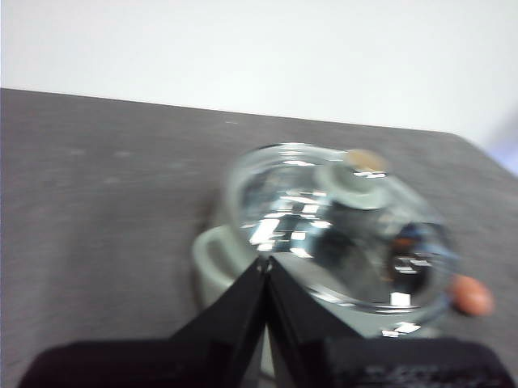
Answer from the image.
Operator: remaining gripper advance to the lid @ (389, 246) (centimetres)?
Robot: 26.4 cm
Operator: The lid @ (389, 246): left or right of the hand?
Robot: right
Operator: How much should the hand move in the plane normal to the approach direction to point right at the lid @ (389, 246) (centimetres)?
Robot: 14.4 cm right, then 13.4 cm down
